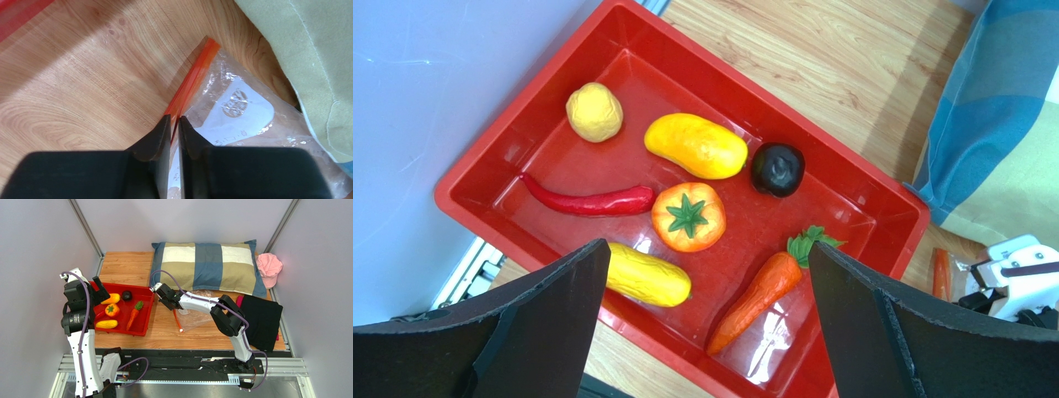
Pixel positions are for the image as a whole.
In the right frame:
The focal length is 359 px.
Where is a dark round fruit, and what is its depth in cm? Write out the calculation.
Position in the image: (777, 169)
Opposite edges: (752, 162), (802, 176)
Span in pixels = √((802 - 752)² + (176 - 162)²) = 52 px
True span ≈ 6.0 cm
Depth = focal length · true span / span in pixels = 359 · 6.0 / 52 = 41.4 cm
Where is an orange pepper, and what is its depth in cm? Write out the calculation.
Position in the image: (688, 217)
Opposite edges: (653, 226), (724, 208)
Span in pixels = √((724 - 653)² + (226 - 208)²) = 73 px
True span ≈ 7.6 cm
Depth = focal length · true span / span in pixels = 359 · 7.6 / 73 = 37.4 cm
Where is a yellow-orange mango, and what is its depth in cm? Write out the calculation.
Position in the image: (696, 145)
Opposite edges: (654, 121), (741, 169)
Span in pixels = √((741 - 654)² + (169 - 121)²) = 99 px
True span ≈ 11.3 cm
Depth = focal length · true span / span in pixels = 359 · 11.3 / 99 = 41.0 cm
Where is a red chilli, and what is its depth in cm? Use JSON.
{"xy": [588, 202], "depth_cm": 39.6}
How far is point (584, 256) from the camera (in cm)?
11.9
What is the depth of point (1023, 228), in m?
0.404
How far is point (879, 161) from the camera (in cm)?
49.0
